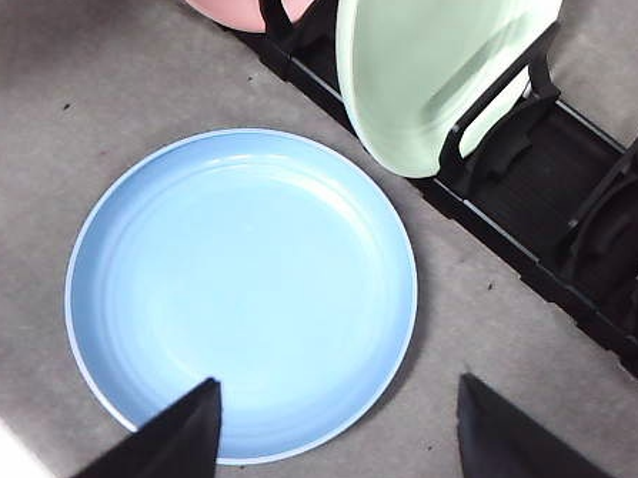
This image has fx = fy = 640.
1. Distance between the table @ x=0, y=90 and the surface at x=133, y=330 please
roughly 194 mm
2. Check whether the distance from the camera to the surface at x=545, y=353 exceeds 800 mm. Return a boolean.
false
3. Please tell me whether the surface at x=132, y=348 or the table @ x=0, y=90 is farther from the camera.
the table @ x=0, y=90
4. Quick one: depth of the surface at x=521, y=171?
roughly 428 mm
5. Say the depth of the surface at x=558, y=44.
roughly 474 mm
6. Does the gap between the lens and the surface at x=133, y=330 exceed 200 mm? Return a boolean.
true
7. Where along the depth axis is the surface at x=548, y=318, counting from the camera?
roughly 400 mm
